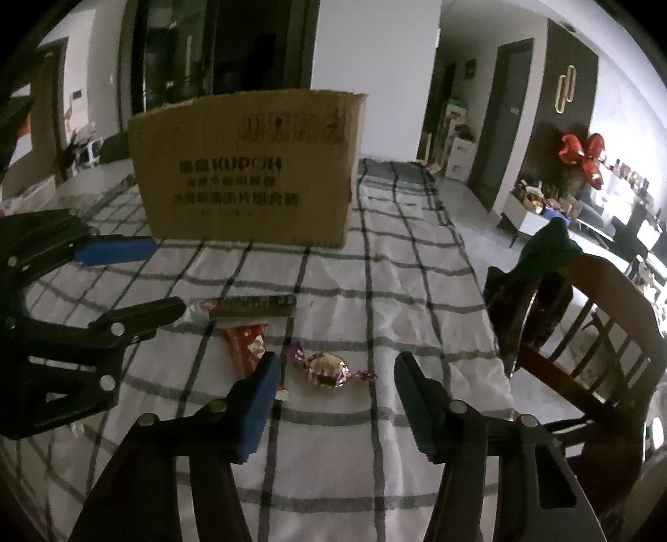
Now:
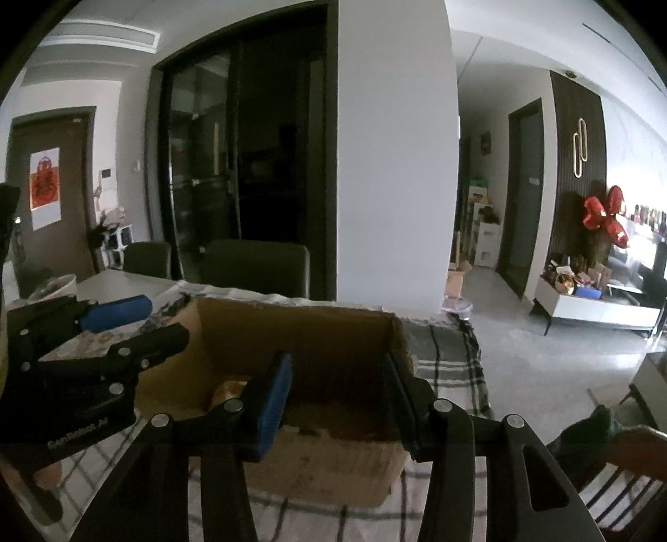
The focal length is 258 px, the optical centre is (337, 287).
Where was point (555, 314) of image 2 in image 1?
[521, 228]
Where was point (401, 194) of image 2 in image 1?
[373, 88]
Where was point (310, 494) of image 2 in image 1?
[275, 221]
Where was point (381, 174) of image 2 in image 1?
[355, 70]
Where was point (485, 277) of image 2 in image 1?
[455, 189]
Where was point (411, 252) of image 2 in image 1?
[380, 141]
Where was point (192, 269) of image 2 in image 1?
hidden
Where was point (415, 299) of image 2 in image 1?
hidden
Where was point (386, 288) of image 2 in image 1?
hidden
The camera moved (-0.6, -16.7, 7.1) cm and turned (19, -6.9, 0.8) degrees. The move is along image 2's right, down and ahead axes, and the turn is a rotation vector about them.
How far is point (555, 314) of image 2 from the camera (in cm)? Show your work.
In image 1: (521, 228)
Lens distortion: too large to triangulate
Estimated depth ~ 147.4 cm
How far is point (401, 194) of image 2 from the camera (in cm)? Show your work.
In image 1: (373, 88)
Lens distortion: too large to triangulate
Estimated depth ~ 116.2 cm
